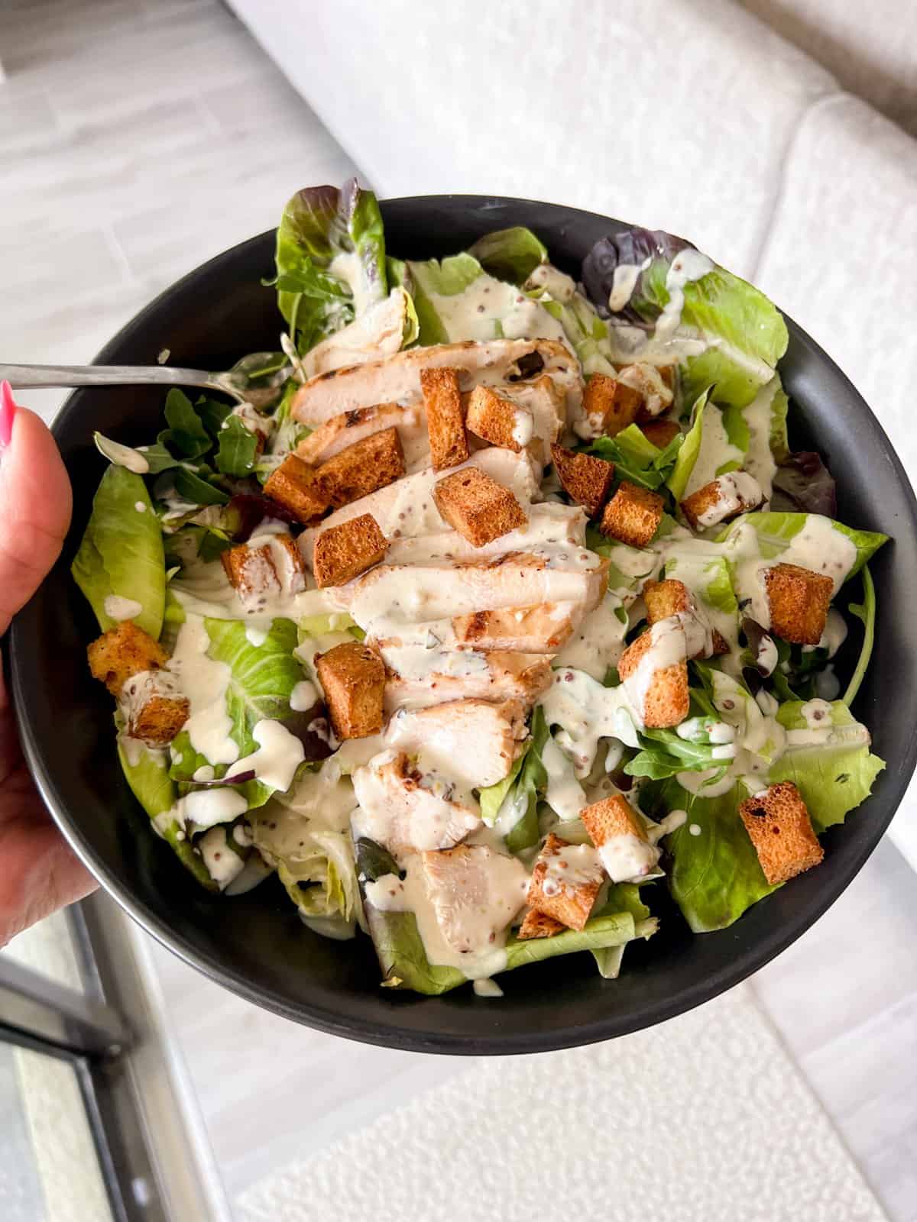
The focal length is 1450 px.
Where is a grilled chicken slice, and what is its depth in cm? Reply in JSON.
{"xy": [437, 357], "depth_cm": 43.2}
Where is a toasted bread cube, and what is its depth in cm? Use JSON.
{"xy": [444, 417], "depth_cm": 41.5}
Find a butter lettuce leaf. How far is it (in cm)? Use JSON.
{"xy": [122, 551], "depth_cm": 41.0}
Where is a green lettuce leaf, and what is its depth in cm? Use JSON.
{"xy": [520, 953], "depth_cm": 38.4}
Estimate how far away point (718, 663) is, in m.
0.411
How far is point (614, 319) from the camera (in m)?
0.463
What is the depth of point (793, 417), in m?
0.440
